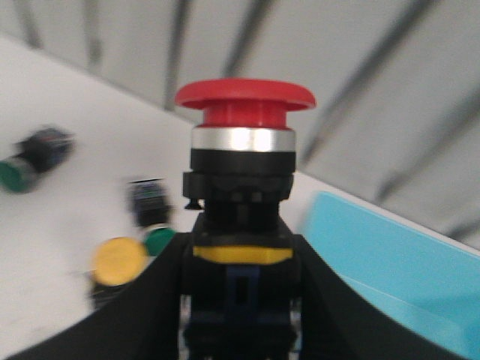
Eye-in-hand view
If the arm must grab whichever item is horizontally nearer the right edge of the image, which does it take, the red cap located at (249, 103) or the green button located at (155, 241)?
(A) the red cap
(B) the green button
A

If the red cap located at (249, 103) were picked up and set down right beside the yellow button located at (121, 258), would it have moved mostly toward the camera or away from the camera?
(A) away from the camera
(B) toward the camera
A

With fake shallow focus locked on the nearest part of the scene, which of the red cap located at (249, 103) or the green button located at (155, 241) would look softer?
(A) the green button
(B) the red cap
A

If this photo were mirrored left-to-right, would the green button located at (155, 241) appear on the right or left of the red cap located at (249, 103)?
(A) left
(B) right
B

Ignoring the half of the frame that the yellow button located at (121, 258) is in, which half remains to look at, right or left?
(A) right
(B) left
A

